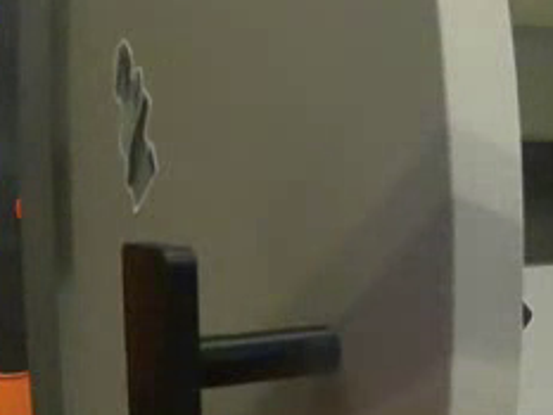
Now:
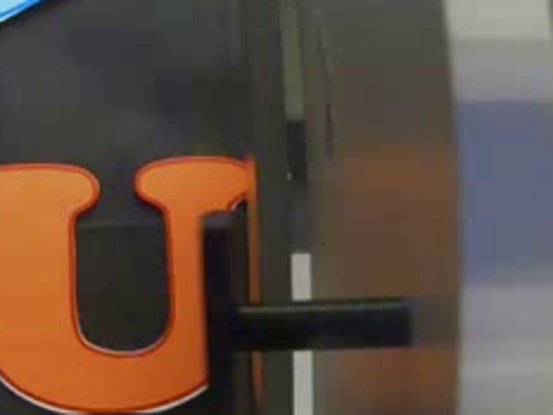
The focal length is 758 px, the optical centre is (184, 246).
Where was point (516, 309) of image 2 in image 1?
moved
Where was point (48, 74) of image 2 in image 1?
out of view
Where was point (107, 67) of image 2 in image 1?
out of view
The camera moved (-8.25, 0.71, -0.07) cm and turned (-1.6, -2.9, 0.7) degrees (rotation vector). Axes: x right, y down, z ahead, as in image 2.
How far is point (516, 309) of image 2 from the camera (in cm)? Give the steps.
In image 1: it moved, so can't triangulate
Depth ≈ 10.2 cm
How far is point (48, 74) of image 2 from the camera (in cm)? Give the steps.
In image 1: out of view, so can't triangulate
Depth ≈ 74.6 cm
